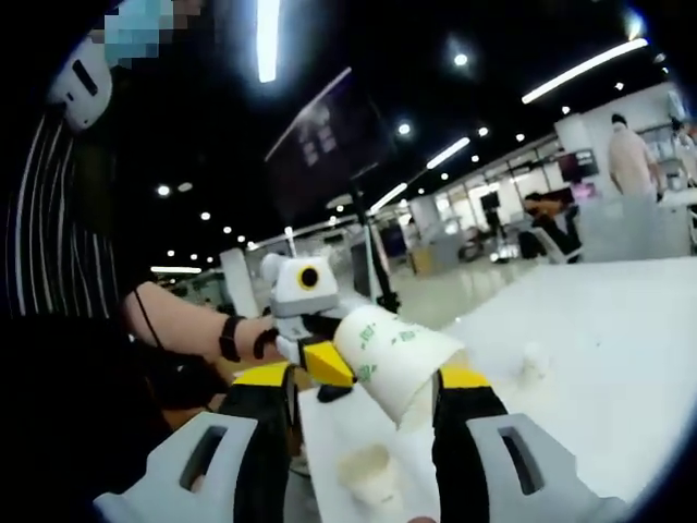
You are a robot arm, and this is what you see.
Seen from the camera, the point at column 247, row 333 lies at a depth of 274 mm.
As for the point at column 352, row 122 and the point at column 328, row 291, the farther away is the point at column 352, row 122.
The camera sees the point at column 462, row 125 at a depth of 3407 mm.
